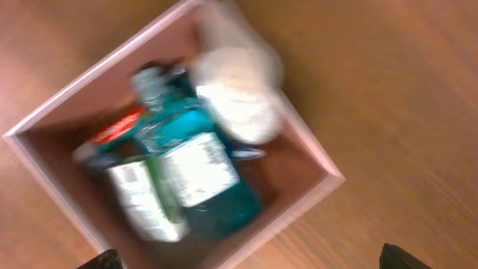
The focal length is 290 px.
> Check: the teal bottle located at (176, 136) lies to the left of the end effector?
Yes
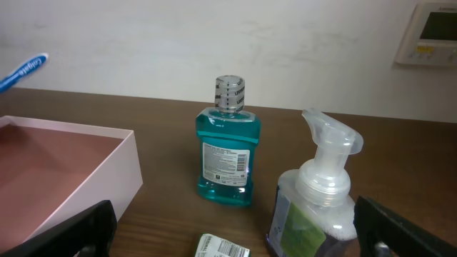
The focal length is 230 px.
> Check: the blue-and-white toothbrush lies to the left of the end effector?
Yes
